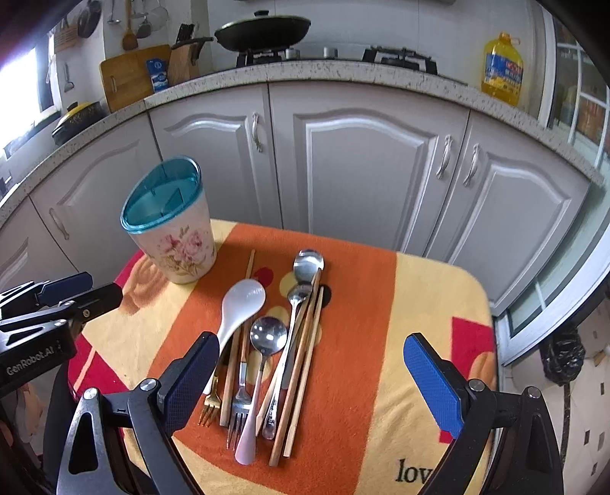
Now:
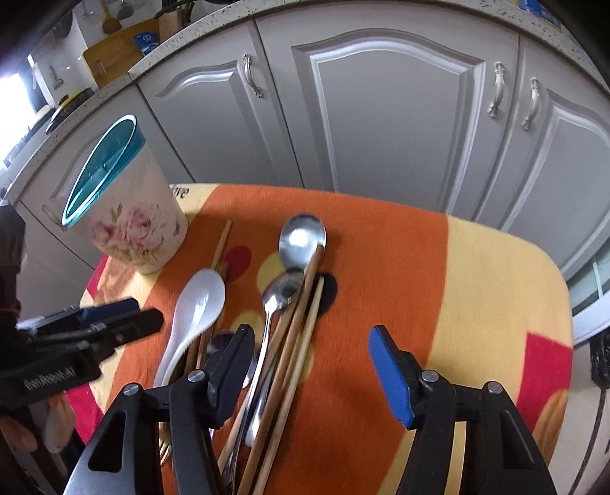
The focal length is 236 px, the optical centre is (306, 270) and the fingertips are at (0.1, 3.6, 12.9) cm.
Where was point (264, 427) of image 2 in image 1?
[296, 374]
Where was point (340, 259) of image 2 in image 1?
[332, 277]
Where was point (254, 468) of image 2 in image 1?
[290, 404]
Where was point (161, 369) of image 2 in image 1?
[215, 343]
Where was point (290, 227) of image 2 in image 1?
[300, 257]
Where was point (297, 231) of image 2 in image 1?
[306, 259]
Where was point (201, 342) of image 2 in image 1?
[245, 326]
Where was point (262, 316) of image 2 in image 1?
[287, 308]
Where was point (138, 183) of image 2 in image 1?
[201, 214]
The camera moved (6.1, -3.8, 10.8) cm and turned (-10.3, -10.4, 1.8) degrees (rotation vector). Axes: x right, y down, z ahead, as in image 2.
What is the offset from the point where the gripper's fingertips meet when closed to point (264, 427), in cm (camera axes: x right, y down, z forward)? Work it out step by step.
In image 1: (296, 374)
Lens distortion: too large to triangulate
Depth ~ 12.3 cm
Right of the camera ~ -2.7 cm
Down from the camera ~ 10.0 cm
From the fingertips = (right, down, depth) - fingertips = (-2.7, 10.0, 12.3) - (0.1, 3.6, 12.9) = (-2.8, 6.4, -0.6) cm
Between the fingers? no
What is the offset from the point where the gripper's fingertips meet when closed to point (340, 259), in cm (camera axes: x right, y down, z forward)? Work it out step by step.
In image 1: (332, 277)
Lens distortion: small
Corrected for the turn = (332, 277) rotated by (10.3, 10.4, -1.8) degrees = (377, 232)
Shift in x = 377 - 340 = 37 px
Pixels from centre = 377 - 306 = 71 px
Depth = (focal length * move right - pixels from centre * move ahead) / shift = (236 * 6.1 - 71 * 10.8) / 37 = (1439.6 - 766.8) / 37 = 672.8 / 37 = 18.2 cm
Right of the camera = (x - centre x) * depth / focal length = (340 - 306) * 18.2 / 236 = 2.6 cm
Down from the camera = (y - centre y) * depth / focal length = (259 - 270) * 18.2 / 236 = -0.8 cm
From the fingertips = (right, down, depth) - fingertips = (2.6, -0.8, 18.2) - (0.1, 3.6, 12.9) = (2.5, -4.4, 5.3) cm
Between the fingers? no
